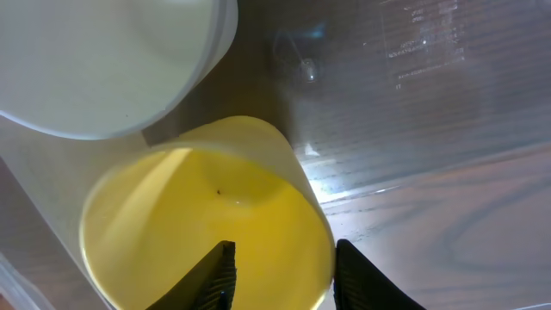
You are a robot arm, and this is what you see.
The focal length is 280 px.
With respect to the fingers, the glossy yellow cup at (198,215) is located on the left.
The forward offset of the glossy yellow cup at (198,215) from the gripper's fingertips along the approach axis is 0.046m.
